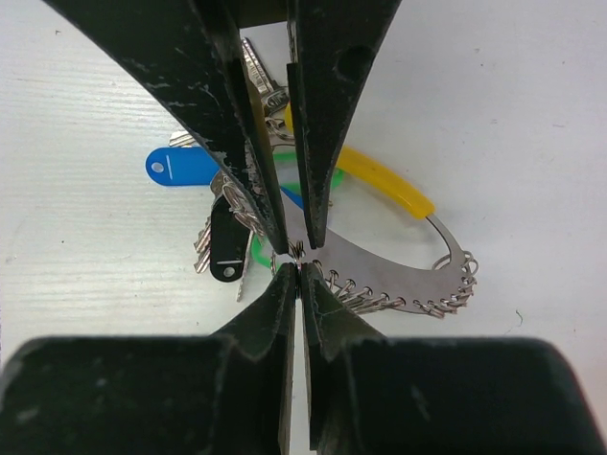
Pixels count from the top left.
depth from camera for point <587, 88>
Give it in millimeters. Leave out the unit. 231
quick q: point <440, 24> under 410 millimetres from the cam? Yep.
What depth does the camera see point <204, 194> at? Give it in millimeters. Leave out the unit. 208
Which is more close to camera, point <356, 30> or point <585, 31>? point <356, 30>
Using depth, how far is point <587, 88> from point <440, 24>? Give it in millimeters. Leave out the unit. 103
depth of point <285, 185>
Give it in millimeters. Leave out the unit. 210
